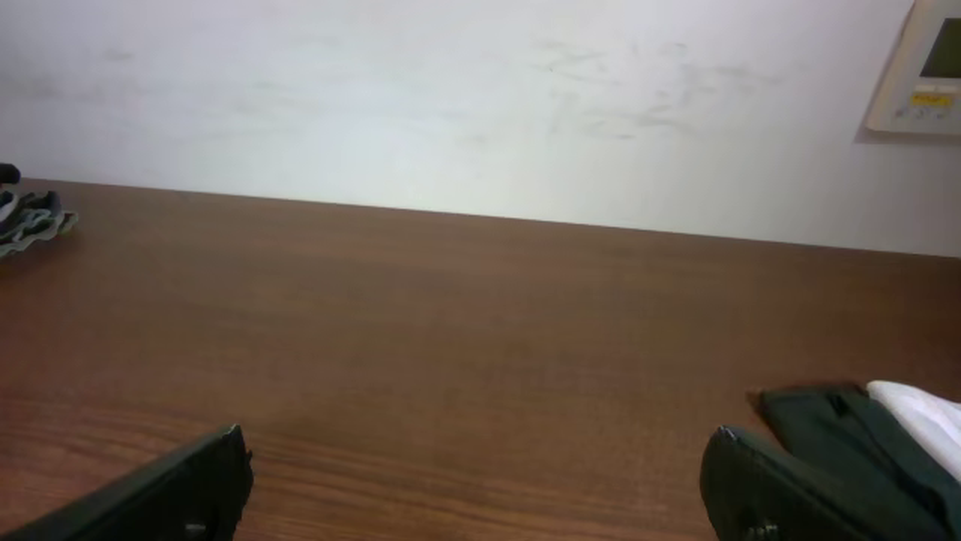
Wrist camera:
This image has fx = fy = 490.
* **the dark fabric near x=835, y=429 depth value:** 30.8 centimeters
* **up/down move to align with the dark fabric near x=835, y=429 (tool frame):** 15.0 centimeters down
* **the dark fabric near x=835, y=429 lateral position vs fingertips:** 22.9 centimeters right
